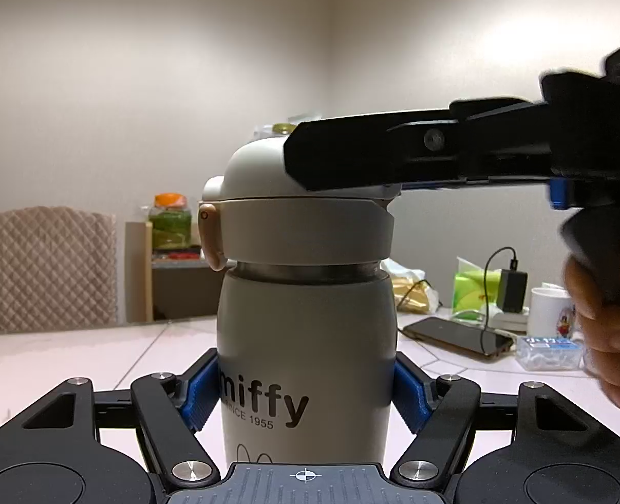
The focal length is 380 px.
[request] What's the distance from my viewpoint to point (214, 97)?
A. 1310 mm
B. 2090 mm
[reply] A
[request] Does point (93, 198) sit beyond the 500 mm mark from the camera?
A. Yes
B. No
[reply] A
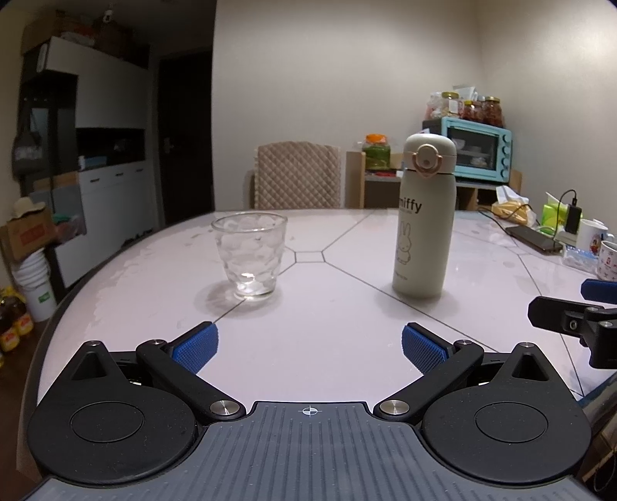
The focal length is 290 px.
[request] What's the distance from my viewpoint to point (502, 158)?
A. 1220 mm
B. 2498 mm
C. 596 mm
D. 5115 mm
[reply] A
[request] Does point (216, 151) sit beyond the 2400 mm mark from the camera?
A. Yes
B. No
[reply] B
